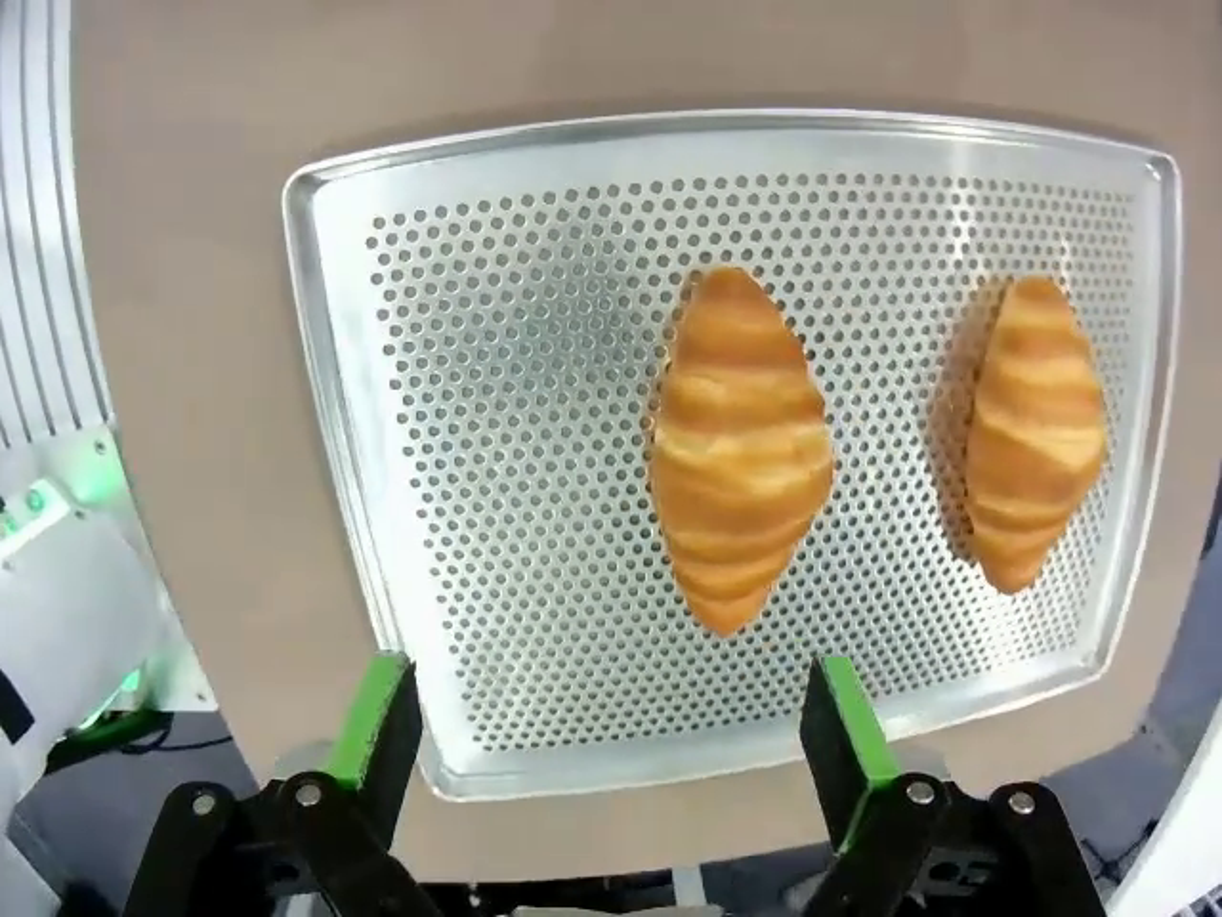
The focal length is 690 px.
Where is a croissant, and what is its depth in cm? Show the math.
Location: (739, 463)
Edges: (652, 451), (831, 451)
Span in the image = 831 - 652 = 179 px
Actual span ≈ 6.6 cm
Depth = focal length · actual span / span in the image = 690 · 6.6 / 179 = 25.4 cm
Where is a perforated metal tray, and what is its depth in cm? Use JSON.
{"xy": [489, 277], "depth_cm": 25.2}
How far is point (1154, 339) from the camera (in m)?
0.274
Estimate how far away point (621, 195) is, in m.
0.243
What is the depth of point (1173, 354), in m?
0.269
